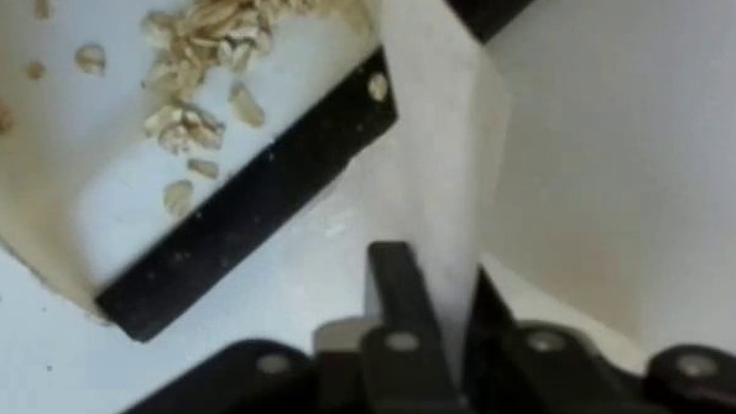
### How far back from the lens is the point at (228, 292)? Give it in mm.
215 mm

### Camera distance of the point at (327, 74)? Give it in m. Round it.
0.21 m

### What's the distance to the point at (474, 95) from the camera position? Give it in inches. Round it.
6 in

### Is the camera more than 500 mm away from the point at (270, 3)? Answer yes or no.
No

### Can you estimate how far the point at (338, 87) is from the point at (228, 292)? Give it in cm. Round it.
6 cm

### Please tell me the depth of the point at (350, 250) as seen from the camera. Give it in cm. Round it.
22 cm

